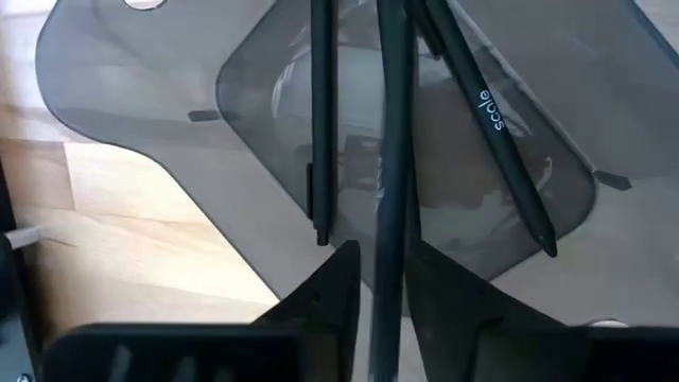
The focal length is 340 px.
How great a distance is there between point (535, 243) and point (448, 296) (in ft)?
0.398

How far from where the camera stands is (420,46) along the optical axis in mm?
155

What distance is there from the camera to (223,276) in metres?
0.216

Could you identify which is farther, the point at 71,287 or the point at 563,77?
the point at 71,287

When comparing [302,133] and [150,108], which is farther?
[150,108]

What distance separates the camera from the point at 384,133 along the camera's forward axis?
16.9cm

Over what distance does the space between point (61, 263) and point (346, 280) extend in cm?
27.6

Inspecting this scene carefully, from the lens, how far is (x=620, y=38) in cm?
13.8

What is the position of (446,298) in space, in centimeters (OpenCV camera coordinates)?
(2.0, 2.0, 6.7)

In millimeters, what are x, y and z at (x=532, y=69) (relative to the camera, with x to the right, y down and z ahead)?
(82, -55, 148)

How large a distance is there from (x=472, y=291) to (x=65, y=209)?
27.7cm

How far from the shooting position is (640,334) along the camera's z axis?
0.033m

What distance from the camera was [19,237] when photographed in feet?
0.786

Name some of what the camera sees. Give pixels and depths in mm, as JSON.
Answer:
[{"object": "black stick", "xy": [393, 159], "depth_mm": 154}]

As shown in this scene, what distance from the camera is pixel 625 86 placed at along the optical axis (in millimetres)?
141

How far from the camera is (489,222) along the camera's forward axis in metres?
0.168

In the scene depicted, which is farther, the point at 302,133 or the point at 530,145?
the point at 302,133

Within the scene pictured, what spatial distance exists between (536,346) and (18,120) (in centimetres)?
31.4
